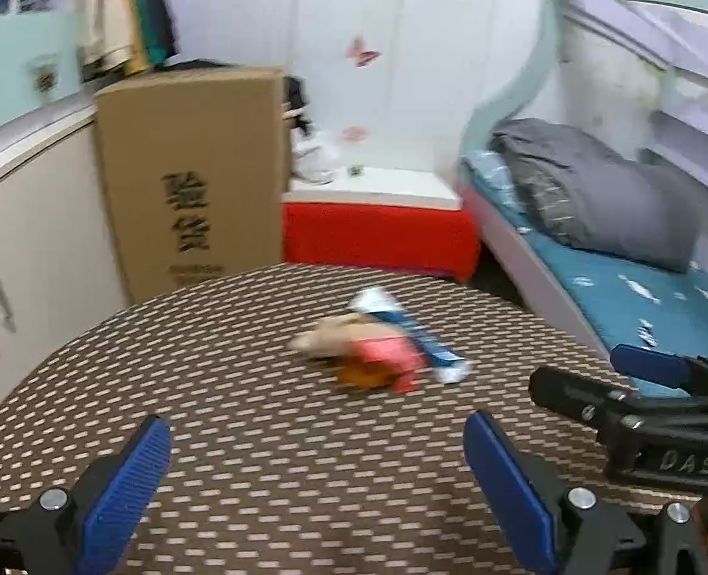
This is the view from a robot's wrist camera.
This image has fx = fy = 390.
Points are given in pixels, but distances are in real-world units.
<question>Give an estimate of the distance between point (415, 535) and point (321, 254).</question>
<answer>1.27 m</answer>
<question>Give an estimate of the distance between point (577, 120) and point (285, 52).</question>
<answer>1.37 m</answer>
<question>Give an estimate of the distance between point (635, 334) and point (344, 271).</question>
<answer>0.89 m</answer>
